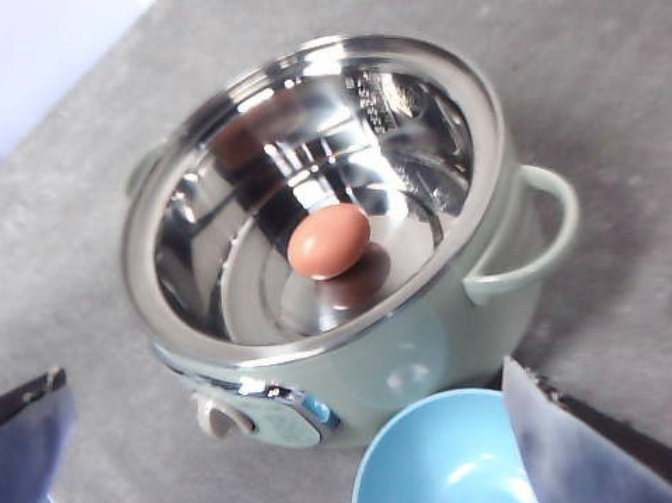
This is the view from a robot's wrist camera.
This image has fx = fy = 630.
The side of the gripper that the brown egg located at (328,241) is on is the right.
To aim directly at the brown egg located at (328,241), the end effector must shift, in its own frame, down.
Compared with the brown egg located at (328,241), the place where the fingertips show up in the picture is lower.
